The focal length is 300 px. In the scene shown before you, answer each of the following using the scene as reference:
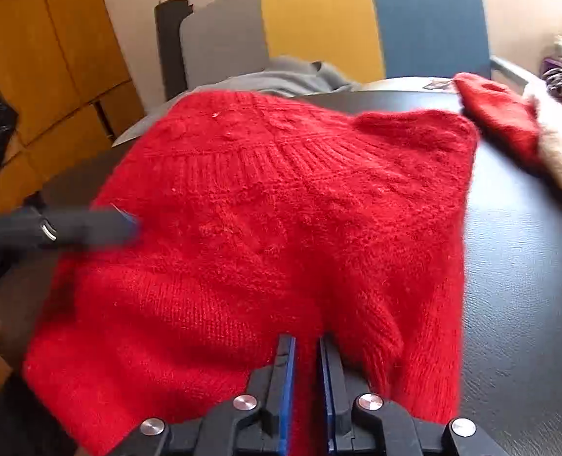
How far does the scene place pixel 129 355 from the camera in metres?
0.118

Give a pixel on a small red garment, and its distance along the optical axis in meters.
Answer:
(499, 119), 0.278 meters

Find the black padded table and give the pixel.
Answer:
(552, 314)

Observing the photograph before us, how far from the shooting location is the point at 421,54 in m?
0.796

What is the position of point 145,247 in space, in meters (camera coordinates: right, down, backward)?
(-0.073, 0.009, -0.150)

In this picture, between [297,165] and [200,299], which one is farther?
[297,165]

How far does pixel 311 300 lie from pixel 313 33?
102.8 cm

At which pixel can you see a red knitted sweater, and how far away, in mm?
[284, 197], 145 mm

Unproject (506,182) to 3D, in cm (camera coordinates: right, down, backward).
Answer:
(21.5, -5.2, -23.1)

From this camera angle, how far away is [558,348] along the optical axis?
10.8cm

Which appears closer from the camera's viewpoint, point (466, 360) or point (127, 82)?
point (466, 360)

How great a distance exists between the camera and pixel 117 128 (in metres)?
1.313

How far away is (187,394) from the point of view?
10.4cm

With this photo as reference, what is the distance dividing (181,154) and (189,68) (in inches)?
44.59

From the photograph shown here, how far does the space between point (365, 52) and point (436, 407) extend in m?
1.032

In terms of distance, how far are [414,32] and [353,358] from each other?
1045mm

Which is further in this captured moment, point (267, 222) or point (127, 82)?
point (127, 82)

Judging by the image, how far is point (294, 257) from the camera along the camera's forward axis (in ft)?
0.424

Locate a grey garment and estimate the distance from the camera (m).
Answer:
[289, 75], 0.842 m

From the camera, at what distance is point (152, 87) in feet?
4.638

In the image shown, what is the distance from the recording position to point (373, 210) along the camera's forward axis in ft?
0.412
